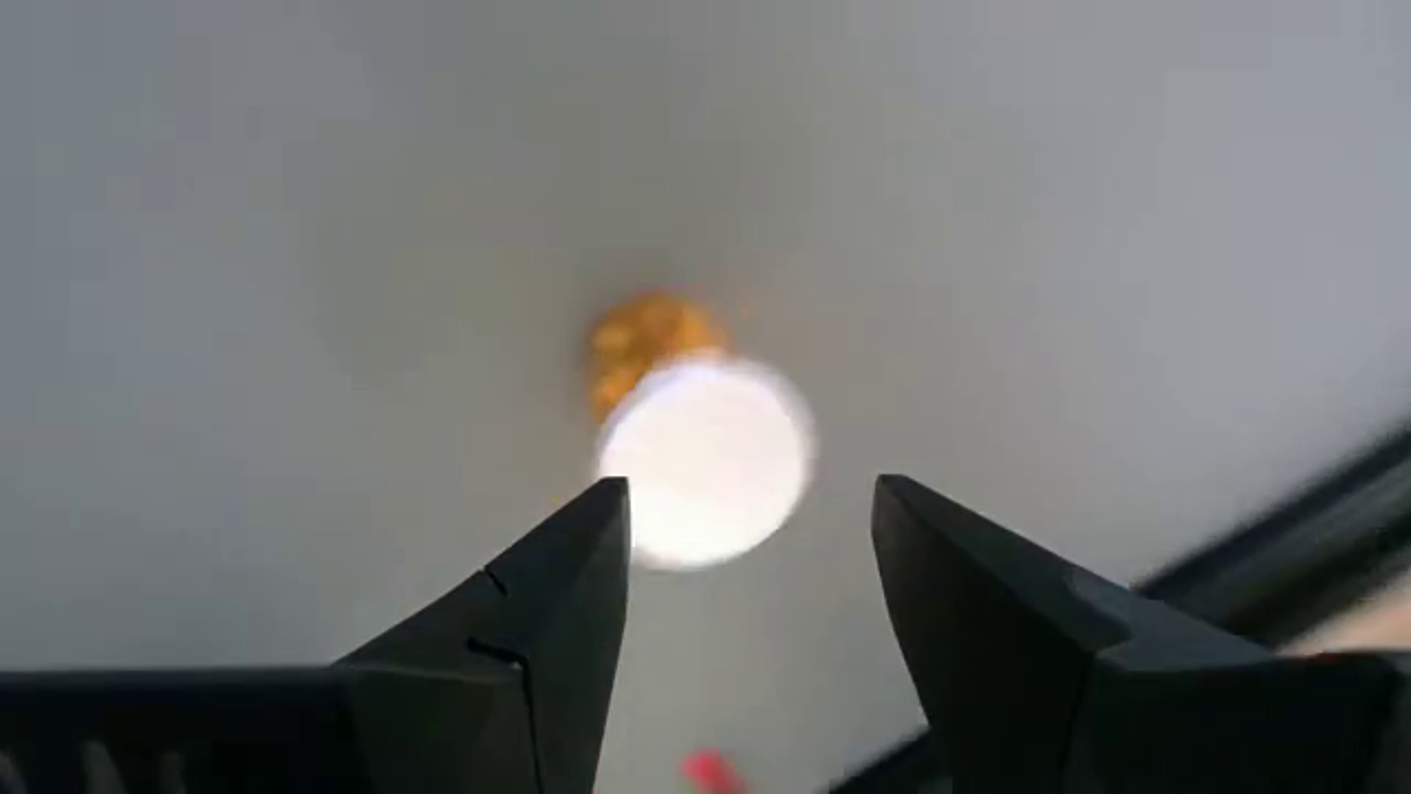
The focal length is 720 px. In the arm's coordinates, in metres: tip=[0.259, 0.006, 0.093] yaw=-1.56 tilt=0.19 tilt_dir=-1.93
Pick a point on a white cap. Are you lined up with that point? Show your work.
White cap: at (708, 431)
Going straight down, the gripper lands at: (726, 436)
Gap right in the image ≈ -0.004 m
Gap up in the image ≈ 0.001 m
Image right, in the arm's axes = (cos(yaw), sin(yaw)) = (cos(-1.56), sin(-1.56)) = (0.011, -1.000)
Image up, in the arm's axes = (-sin(yaw), cos(yaw)) = (1.000, 0.011)
Move = gap right × image right + gap up × image up = -0.004 × (0.011, -1.000) + 0.001 × (1.000, 0.011) = (0.001, 0.004) m
New position = tip + move = (0.259, 0.006) + (0.001, 0.004) = (0.260, 0.010) m
Distance to move = √(0.001² + 0.004²) = 0.004 m
Lined up (within 0.02 m)? 0.004 < 0.02, so yes
